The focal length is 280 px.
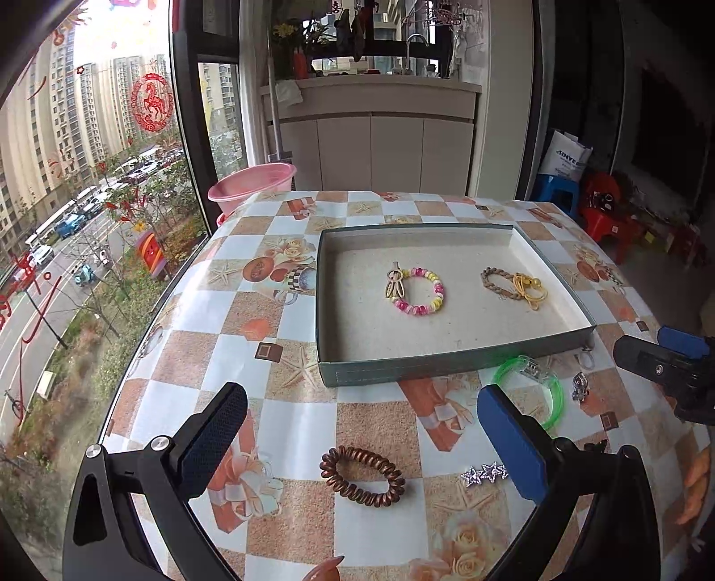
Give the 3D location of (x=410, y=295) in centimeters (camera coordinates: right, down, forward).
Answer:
(5.4, -1.1, 29.9)

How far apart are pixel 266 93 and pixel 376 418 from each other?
5.199ft

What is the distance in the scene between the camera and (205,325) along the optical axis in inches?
10.44

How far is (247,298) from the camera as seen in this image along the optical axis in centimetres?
29.7

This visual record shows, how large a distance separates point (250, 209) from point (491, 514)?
0.552m

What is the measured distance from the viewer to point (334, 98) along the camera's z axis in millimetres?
1130

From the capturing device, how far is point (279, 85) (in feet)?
3.418

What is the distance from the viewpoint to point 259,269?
33.6 cm

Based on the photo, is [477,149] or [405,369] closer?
[405,369]

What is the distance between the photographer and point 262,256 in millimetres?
358

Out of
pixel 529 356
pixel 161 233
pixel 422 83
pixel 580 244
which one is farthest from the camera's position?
pixel 422 83

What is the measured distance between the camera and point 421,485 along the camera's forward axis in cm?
16.4

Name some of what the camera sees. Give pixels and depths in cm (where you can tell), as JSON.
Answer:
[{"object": "yellow tie", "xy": [529, 287]}, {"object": "braided tie", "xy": [498, 283]}, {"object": "pale clip", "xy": [395, 285], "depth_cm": 29.5}]

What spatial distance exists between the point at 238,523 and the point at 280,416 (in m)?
0.097

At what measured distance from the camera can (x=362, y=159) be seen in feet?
4.591

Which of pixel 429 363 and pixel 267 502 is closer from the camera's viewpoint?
pixel 267 502

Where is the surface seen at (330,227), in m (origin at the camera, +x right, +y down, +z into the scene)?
(-0.048, -0.125, 0.426)

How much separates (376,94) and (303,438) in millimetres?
1509
